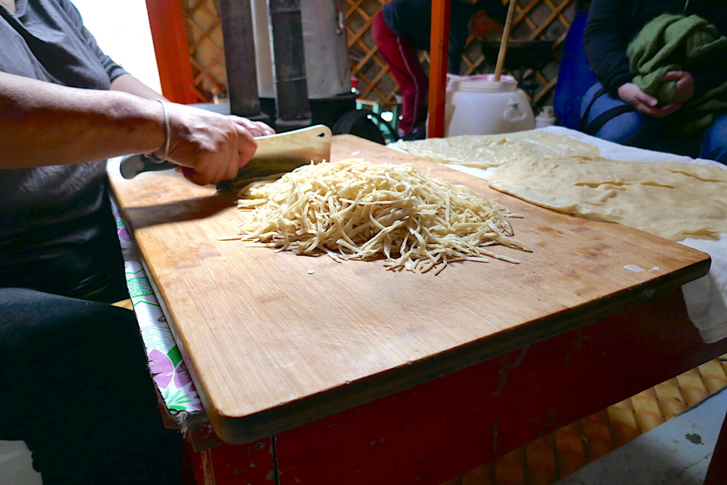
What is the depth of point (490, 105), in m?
2.01
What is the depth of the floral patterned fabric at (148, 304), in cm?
51.0
